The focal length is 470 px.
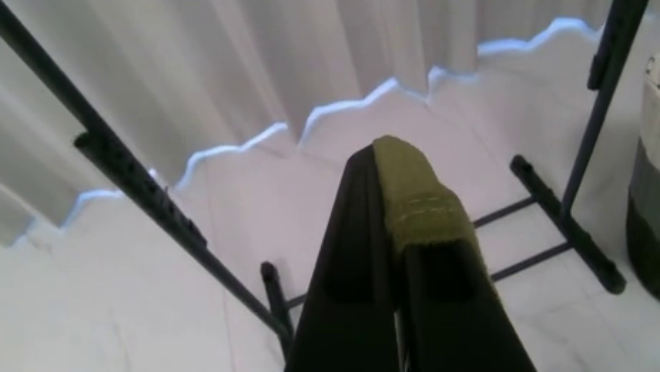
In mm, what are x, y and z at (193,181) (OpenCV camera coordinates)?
(-422, -15, 1444)

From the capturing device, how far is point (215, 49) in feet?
3.938

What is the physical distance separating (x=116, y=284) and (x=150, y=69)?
1.939ft

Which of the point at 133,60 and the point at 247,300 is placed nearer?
the point at 247,300

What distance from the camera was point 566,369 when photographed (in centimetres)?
92.5

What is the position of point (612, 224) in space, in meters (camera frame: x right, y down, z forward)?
(0.662, 0.090, 1.063)

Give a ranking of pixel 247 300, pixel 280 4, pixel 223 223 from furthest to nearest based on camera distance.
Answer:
pixel 223 223, pixel 280 4, pixel 247 300

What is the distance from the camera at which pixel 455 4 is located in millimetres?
1257

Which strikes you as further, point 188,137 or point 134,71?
point 188,137

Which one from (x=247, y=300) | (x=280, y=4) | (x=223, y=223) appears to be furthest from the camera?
(x=223, y=223)

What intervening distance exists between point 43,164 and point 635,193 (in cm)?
152.0

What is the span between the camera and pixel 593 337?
3.108ft

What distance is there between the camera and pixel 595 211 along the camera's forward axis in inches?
42.99

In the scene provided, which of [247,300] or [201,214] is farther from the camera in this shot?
[201,214]

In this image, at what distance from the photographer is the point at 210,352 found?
1.114 m

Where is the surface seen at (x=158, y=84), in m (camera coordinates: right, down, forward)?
(-0.462, -0.276, 1.254)

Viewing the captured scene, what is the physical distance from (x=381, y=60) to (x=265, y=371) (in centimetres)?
92.3

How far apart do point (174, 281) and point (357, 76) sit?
2.559ft

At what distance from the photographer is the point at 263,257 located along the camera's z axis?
1231 mm

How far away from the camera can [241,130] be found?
4.716ft

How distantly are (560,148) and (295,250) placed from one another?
75.8 cm

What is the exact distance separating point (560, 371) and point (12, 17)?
105.3 centimetres

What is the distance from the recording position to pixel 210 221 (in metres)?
1.338
